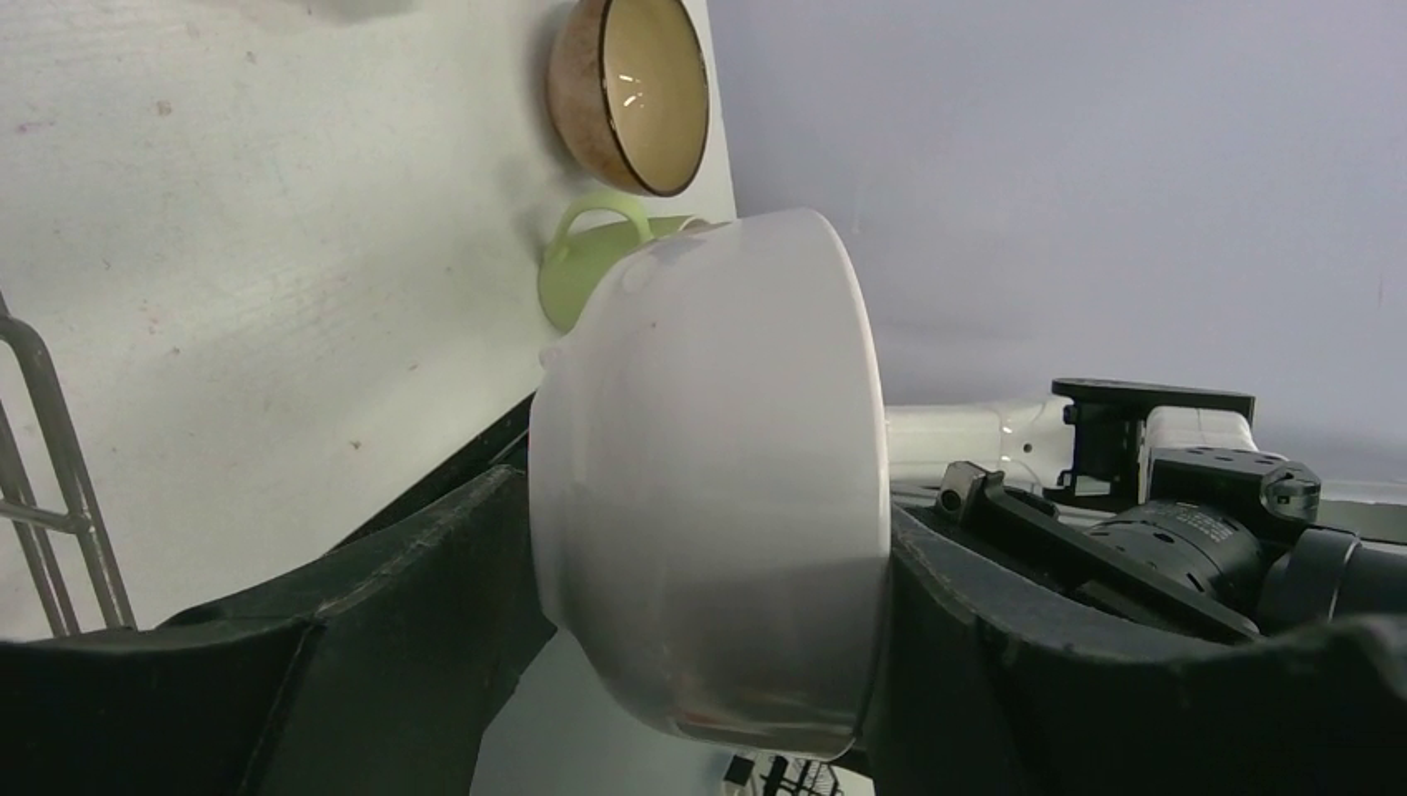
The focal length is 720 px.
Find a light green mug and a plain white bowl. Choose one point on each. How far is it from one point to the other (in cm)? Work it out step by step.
Light green mug: pixel (583, 252), depth ≈ 42.7 cm
Plain white bowl: pixel (710, 471), depth ≈ 10.3 cm
Gap in the image plane ≈ 12.3 cm
Depth gap = 42.7 - 10.3 = 32.4 cm
Total distance = sqrt(gap in the image plane^2 + depth gap^2) = sqrt(12.3^2 + 32.4^2) = 34.7 cm
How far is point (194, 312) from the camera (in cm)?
27.5
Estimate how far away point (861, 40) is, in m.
0.637
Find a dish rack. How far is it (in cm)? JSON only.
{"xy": [75, 521], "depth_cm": 24.6}
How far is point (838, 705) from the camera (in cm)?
10.9
